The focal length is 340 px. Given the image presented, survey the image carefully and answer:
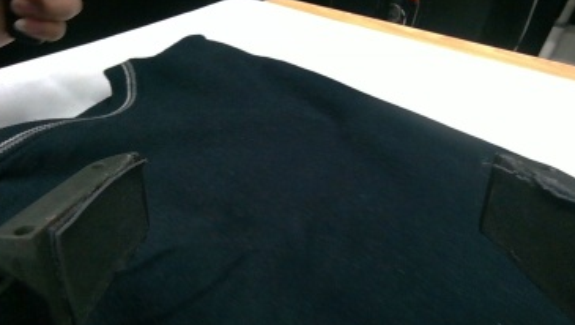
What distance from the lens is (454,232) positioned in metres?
0.203

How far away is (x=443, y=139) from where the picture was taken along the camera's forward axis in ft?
0.884

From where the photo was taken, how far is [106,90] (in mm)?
341

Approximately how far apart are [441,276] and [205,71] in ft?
0.892

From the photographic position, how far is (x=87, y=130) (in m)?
0.260

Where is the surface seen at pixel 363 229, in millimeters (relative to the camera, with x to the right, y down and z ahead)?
(45, 40, 206)

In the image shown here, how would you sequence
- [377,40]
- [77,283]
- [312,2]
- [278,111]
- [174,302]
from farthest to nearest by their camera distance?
[312,2]
[377,40]
[278,111]
[174,302]
[77,283]

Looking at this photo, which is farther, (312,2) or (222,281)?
(312,2)

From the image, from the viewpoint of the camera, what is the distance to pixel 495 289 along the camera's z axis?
0.177m

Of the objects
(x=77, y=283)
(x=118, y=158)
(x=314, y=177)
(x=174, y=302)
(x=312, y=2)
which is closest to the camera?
(x=77, y=283)

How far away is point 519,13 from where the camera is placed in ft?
4.568

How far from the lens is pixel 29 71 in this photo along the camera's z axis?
372mm

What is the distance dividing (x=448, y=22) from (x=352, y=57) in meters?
1.538

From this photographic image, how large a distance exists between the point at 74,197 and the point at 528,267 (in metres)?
0.101

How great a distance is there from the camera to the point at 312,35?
0.445 m

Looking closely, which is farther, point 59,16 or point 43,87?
point 43,87

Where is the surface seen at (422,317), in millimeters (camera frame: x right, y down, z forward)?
(66, 75, 167)

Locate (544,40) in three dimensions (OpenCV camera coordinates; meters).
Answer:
(1.046, -0.498, 1.383)

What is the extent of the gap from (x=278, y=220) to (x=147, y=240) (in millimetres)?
77

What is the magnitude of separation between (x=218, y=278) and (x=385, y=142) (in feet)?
0.534

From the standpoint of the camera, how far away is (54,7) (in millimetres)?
251

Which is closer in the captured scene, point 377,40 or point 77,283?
point 77,283

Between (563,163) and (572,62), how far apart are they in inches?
58.60
